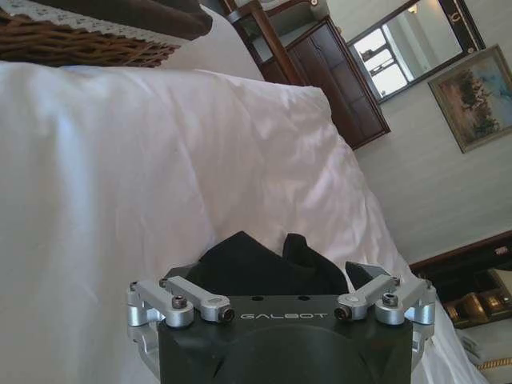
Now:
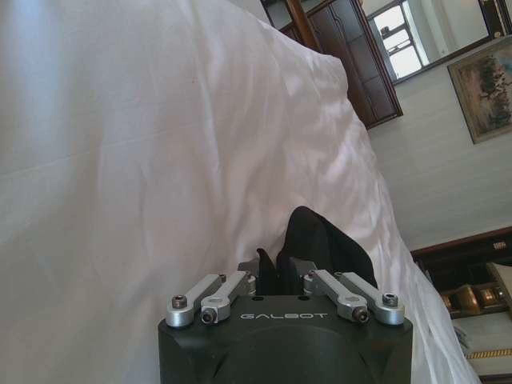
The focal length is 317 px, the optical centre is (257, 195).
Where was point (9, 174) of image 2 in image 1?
[62, 235]
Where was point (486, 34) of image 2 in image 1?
[460, 51]
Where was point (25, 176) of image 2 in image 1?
[70, 235]
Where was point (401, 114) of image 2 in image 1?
[388, 130]
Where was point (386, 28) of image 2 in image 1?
[369, 50]
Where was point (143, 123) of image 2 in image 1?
[140, 189]
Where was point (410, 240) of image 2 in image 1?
[408, 253]
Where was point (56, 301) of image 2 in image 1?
[91, 310]
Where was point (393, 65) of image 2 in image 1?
[376, 84]
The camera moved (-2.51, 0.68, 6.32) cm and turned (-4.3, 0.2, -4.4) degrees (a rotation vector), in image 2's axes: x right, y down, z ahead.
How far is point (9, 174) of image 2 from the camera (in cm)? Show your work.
In image 1: (62, 235)
Lens distortion: small
Without the rotation = (62, 235) rotated by (4.3, -0.2, 4.4) degrees = (60, 196)
Parallax in x = 60 − 9 = 51 px
Pixels from centre = 60 − 257 = -197 px
Depth = (focal length × move right − pixels from centre × move ahead) ÷ parallax = (317 × (-2.51) − (-197) × 6.32) ÷ 51 = (-795.67 − (-1245.04)) ÷ 51 = 449.37 ÷ 51 = 8.8 cm
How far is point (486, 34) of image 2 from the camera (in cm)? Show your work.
In image 1: (460, 51)
Lens distortion: small
Without the rotation = (460, 51) rotated by (4.3, -0.2, 4.4) degrees = (477, 38)
Parallax in x = 477 − 486 = -9 px, too small to triangulate
Depth by eye ≈ 267.3 cm
